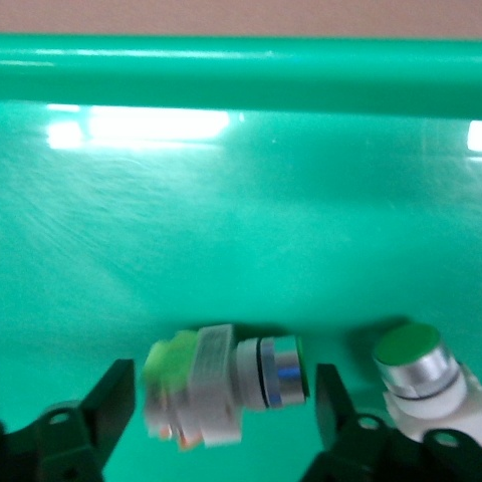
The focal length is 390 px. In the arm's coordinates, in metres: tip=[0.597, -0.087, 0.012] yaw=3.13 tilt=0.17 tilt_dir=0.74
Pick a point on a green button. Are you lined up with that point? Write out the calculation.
Green button: pixel (410, 341)
Where the gripper would land: (224, 392)
Error right in the picture ≈ 0.073 m
Error up in the picture ≈ 0.026 m
Picture right, in the arm's axes = (cos(yaw), sin(yaw)) = (cos(3.13), sin(3.13)) = (-1.000, 0.012)
Picture up, in the arm's axes = (-sin(yaw), cos(yaw)) = (-0.012, -1.000)
Move = error right × picture right + error up × picture up = 0.073 × (-1.000, 0.012) + 0.026 × (-0.012, -1.000) = (-0.073, -0.025) m
Target = tip + move = (0.597, -0.087) + (-0.073, -0.025) = (0.524, -0.112) m
Distance to move = √((-0.073)² + (-0.025)²) = 0.077 m
Lined up (within 0.02 m)? 0.077 ≥ 0.02, so no
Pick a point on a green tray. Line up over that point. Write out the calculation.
Green tray: pixel (329, 191)
Where the gripper would land: (224, 392)
Error right in the picture ≈ 0.042 m
Error up in the picture ≈ 0.082 m
Picture right, in the arm's axes = (cos(yaw), sin(yaw)) = (cos(3.13), sin(3.13)) = (-1.000, 0.012)
Picture up, in the arm's axes = (-sin(yaw), cos(yaw)) = (-0.012, -1.000)
Move = error right × picture right + error up × picture up = 0.042 × (-1.000, 0.012) + 0.082 × (-0.012, -1.000) = (-0.043, -0.081) m
Target = tip + move = (0.597, -0.087) + (-0.043, -0.081) = (0.554, -0.168) m
Distance to move = √((-0.043)² + (-0.081)²) = 0.092 m
Lined up before the move (within 0.02 m)? 0.092 ≥ 0.02, so no
